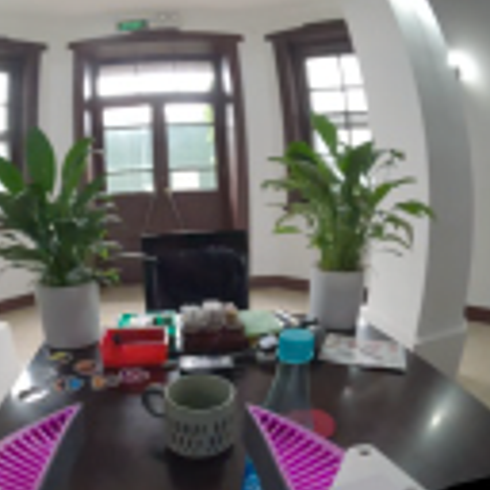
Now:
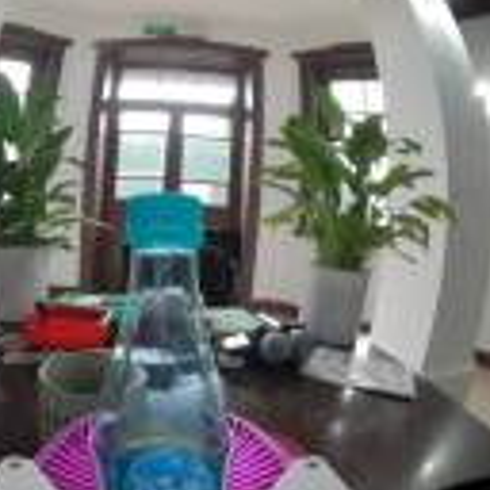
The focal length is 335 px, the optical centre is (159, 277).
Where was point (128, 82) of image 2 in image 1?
[106, 78]
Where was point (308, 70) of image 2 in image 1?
[282, 50]
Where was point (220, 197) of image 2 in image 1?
[208, 181]
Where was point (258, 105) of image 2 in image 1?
[237, 89]
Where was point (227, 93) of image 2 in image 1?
[205, 79]
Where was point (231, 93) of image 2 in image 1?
[209, 79]
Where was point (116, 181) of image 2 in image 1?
[106, 178]
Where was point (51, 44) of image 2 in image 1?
[26, 50]
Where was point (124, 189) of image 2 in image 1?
[114, 185]
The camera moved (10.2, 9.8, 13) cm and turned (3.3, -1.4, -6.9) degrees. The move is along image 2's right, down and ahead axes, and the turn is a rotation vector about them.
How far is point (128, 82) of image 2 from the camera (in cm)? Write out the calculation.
Match in image 1: (106, 78)
Lens distortion: too large to triangulate
Depth ~ 347.9 cm
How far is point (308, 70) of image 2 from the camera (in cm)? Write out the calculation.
Match in image 1: (282, 50)
Lens distortion: too large to triangulate
Depth ~ 284.7 cm
